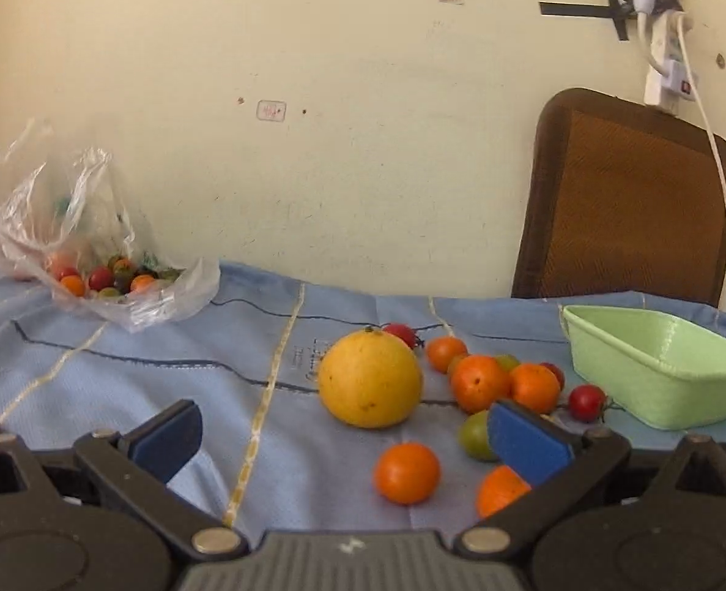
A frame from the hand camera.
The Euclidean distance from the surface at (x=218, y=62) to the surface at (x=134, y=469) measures 0.540 metres.
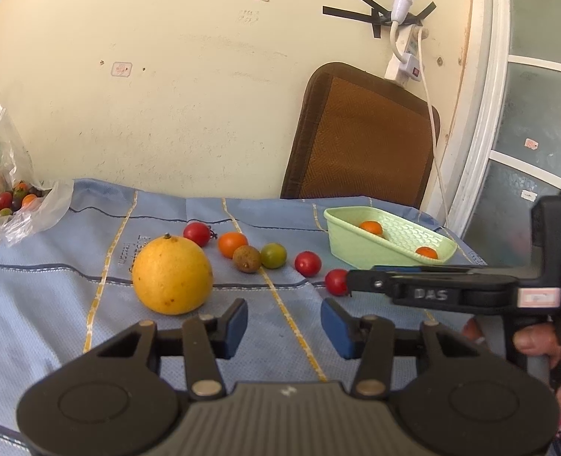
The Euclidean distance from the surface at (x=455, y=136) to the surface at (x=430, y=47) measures 0.251 metres.
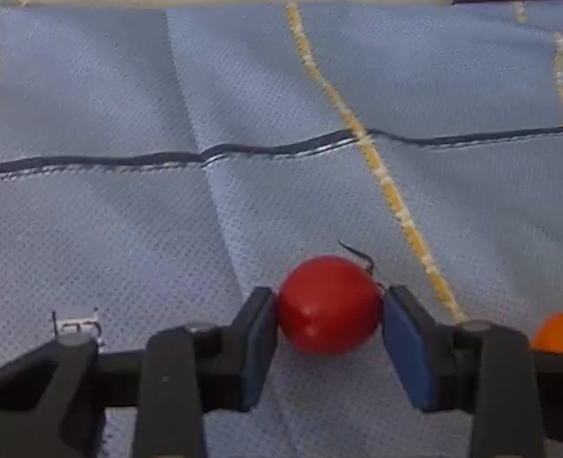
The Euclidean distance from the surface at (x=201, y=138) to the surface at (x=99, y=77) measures 0.055 metres.
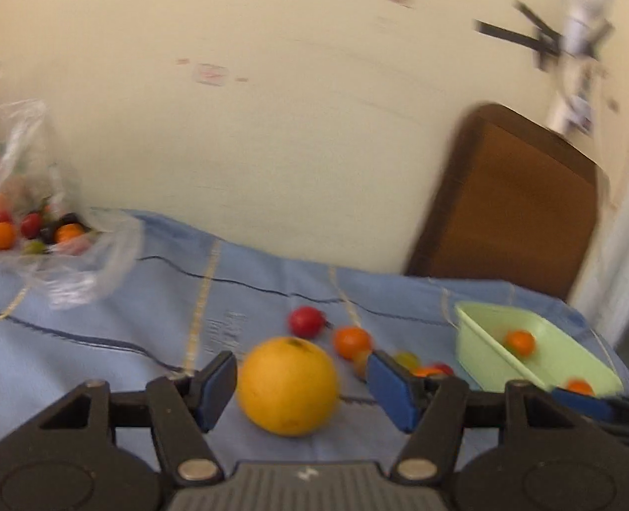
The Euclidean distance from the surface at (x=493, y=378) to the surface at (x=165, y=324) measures 0.298 metres.
